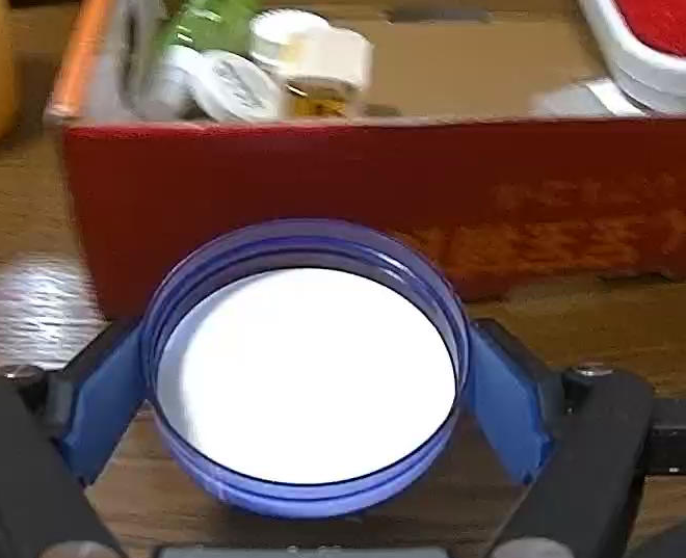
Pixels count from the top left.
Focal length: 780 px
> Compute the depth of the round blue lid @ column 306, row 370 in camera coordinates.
0.149 metres
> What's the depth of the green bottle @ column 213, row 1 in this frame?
0.343 metres
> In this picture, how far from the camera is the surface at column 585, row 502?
0.076 metres
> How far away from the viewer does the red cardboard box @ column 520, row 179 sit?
0.212 metres
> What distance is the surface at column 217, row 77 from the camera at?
0.298 metres
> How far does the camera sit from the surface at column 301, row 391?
0.146 metres
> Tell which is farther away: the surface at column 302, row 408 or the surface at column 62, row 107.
the surface at column 62, row 107
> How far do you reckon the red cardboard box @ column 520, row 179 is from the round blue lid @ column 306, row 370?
0.096 metres
